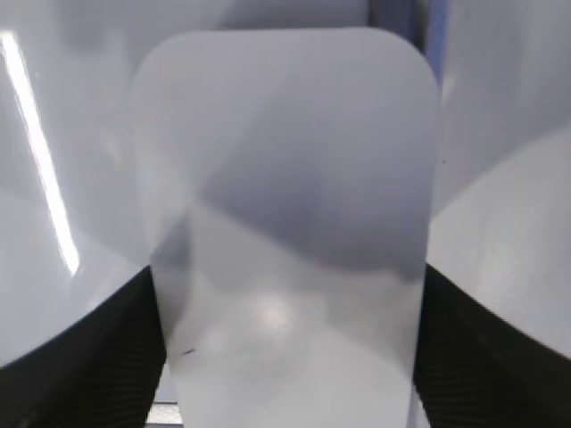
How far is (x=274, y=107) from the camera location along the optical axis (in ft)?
0.277

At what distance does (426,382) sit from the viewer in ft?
0.336

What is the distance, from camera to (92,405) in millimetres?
75

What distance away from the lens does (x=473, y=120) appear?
0.123 m

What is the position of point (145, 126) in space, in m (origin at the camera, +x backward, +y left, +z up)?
(-0.086, 0.028, 0.014)

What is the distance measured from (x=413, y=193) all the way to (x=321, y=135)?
2.2 centimetres

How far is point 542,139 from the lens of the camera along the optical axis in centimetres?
12.4

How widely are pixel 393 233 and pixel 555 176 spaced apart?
6.9 centimetres

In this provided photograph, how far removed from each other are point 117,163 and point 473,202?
10.7 cm

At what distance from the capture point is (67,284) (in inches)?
5.88

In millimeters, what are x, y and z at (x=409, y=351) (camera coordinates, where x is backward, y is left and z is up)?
(-103, -28, -36)

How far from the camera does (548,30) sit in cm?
11.2

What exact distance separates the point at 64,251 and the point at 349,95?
0.110m

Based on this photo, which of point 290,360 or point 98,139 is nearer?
point 290,360

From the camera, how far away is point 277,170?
88 millimetres

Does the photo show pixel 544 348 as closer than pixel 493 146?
Yes

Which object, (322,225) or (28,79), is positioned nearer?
(322,225)

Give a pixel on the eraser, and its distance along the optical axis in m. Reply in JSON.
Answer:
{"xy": [285, 214], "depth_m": 0.091}
